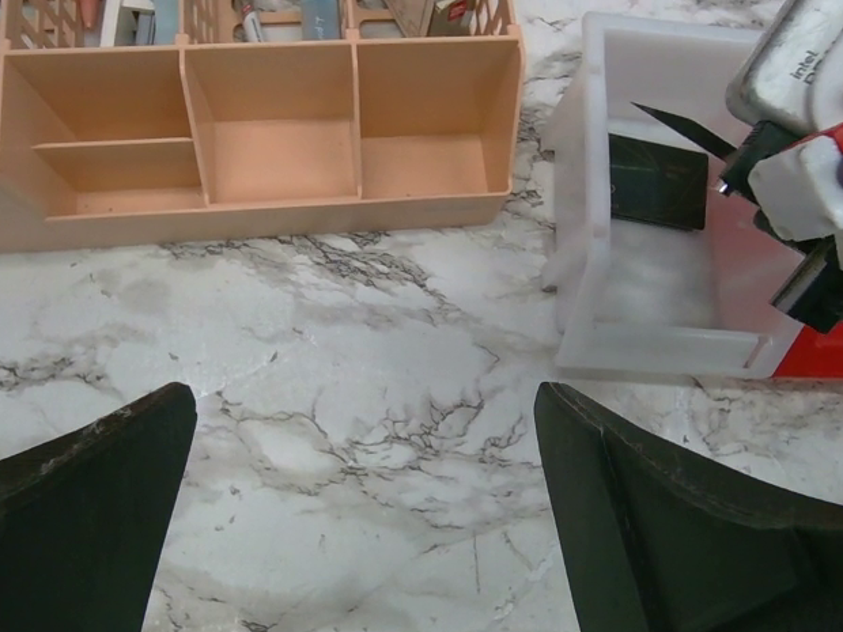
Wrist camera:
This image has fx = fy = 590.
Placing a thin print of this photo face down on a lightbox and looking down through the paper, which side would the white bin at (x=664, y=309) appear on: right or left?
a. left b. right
a
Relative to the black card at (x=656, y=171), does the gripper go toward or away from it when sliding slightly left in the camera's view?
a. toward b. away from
b
